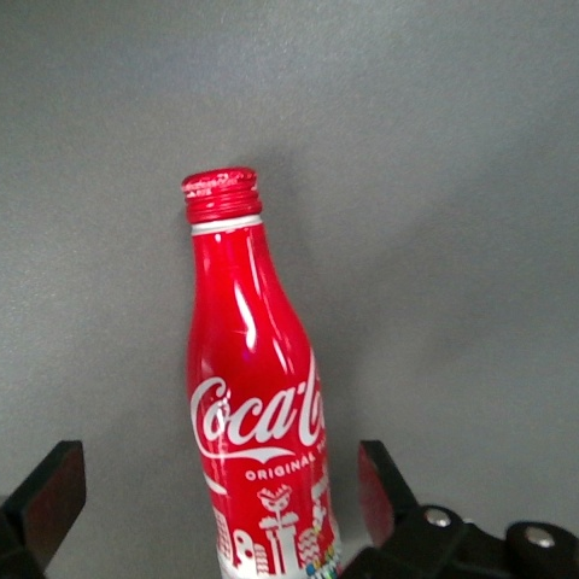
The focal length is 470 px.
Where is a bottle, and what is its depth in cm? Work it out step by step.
Location: (253, 398)
Opposite edges: (187, 384), (318, 368)
Apparent size = sqrt((318 - 187)**2 + (384 - 368)**2) = 132 px
Real size ~ 4.7 cm
Distance from the camera = focal length * real size / apparent size = 470 * 4.7 / 132 = 16.7 cm
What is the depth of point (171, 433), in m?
0.214
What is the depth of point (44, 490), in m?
0.113
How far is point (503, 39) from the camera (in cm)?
18.7
